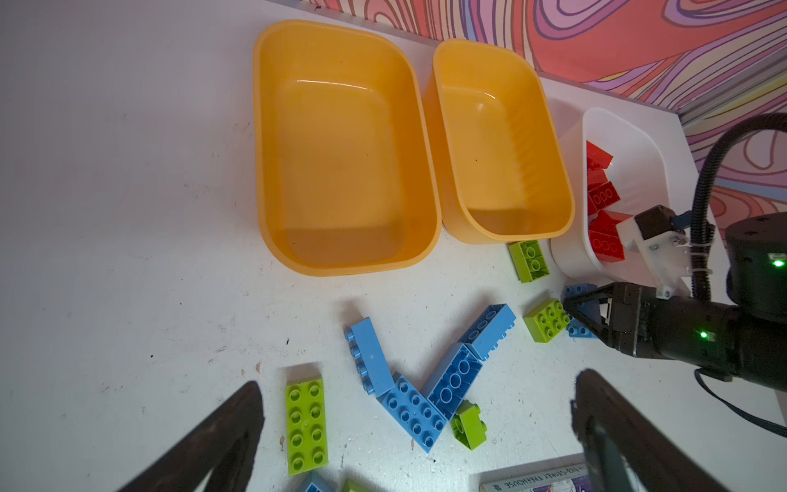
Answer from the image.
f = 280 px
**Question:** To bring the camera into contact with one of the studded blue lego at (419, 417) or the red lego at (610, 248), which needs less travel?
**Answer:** the studded blue lego

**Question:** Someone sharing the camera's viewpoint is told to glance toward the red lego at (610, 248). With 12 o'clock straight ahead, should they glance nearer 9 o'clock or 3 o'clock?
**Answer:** 3 o'clock

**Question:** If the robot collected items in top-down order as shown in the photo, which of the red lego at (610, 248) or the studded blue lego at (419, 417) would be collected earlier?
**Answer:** the red lego

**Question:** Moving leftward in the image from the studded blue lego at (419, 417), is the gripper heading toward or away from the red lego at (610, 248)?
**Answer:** away from

